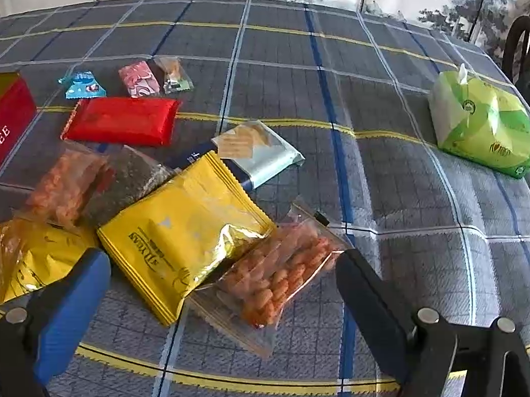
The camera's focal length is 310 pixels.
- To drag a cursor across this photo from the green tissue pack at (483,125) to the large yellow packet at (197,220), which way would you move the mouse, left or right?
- Left
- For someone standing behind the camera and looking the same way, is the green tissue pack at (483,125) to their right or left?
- Right
